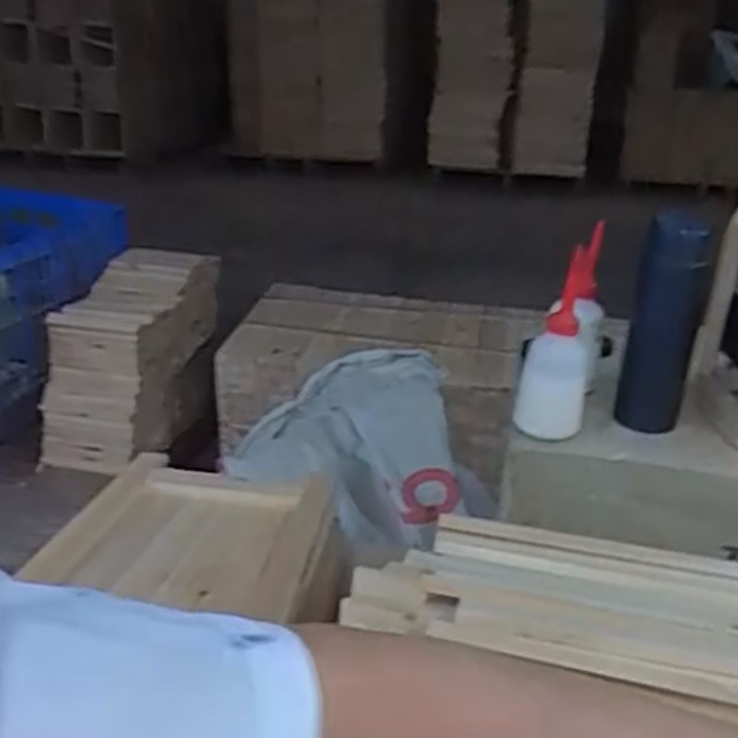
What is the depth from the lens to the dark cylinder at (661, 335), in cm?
88.8
